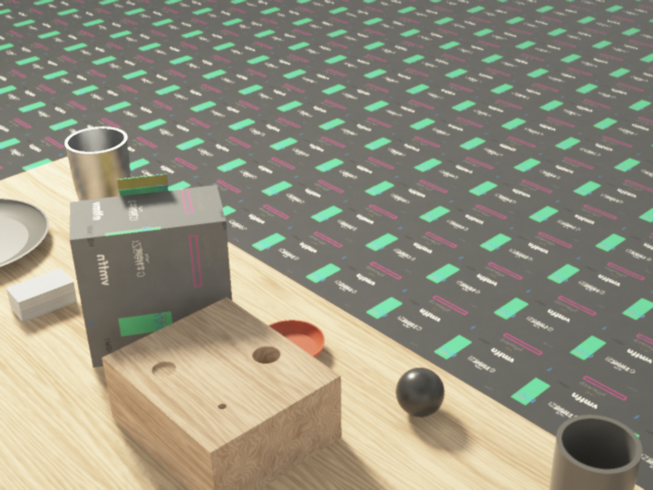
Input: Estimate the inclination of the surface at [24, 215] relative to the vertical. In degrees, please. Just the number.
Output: 70
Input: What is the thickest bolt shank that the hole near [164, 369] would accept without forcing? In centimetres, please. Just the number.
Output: 1.9
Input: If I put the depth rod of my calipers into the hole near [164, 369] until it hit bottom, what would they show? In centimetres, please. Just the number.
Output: 0.3
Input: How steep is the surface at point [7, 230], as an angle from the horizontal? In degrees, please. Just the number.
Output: 0
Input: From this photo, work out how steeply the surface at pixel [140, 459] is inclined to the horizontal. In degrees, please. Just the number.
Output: 0
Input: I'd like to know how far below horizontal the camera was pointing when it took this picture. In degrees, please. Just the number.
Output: 32
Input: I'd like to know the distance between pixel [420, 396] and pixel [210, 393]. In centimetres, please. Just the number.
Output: 16.5
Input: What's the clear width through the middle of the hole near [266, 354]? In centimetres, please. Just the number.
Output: 2.2
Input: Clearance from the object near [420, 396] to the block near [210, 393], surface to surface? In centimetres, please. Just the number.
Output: 5.0
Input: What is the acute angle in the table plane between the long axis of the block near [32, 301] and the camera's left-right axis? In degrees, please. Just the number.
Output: 38
